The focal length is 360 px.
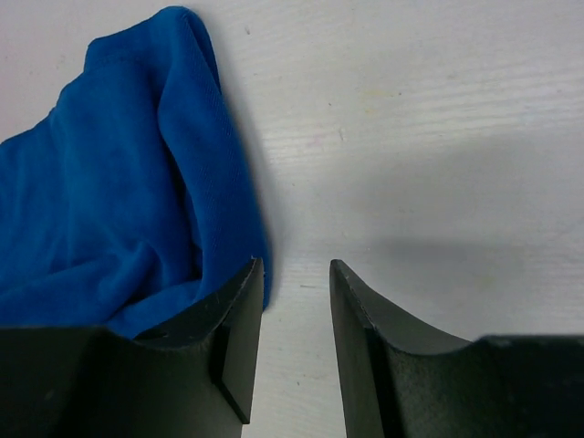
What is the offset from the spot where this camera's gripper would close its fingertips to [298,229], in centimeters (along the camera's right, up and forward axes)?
(0.1, 1.5, 5.6)

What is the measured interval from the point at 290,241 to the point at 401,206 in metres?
0.067

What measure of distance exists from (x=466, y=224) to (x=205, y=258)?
135 millimetres

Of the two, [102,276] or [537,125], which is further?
[102,276]

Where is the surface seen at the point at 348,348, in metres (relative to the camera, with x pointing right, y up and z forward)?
(0.013, -0.032, 0.092)

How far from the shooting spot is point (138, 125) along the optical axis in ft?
0.681

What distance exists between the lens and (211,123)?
0.195 m

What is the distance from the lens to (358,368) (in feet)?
0.254

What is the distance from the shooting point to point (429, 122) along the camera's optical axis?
166mm

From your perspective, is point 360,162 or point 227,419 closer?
point 227,419

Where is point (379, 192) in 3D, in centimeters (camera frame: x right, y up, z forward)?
(4.0, 1.7, 18.2)

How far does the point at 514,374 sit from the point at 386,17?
17.4cm

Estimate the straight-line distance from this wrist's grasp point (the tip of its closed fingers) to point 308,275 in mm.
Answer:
60

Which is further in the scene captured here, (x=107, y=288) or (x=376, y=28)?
(x=107, y=288)

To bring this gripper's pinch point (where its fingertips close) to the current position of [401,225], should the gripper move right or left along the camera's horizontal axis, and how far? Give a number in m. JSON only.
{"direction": "right", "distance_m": 0.052}

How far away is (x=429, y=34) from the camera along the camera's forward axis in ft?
0.521

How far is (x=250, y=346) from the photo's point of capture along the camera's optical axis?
10.7 cm

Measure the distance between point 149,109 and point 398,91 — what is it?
0.141 metres

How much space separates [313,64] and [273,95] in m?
0.028

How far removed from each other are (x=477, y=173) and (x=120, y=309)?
237 millimetres

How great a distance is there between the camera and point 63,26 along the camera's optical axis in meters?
0.259

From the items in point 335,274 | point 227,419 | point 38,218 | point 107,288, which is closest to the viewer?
point 227,419

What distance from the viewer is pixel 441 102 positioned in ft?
0.531

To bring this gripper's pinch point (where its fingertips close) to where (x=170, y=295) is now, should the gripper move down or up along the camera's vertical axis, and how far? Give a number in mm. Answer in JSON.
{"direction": "down", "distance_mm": 26}

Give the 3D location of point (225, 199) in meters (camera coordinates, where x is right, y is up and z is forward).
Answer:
(-0.040, 0.014, 0.197)

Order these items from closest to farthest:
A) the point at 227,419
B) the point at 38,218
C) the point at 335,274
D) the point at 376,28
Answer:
the point at 227,419 < the point at 335,274 < the point at 376,28 < the point at 38,218

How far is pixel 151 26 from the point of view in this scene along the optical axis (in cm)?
21.0
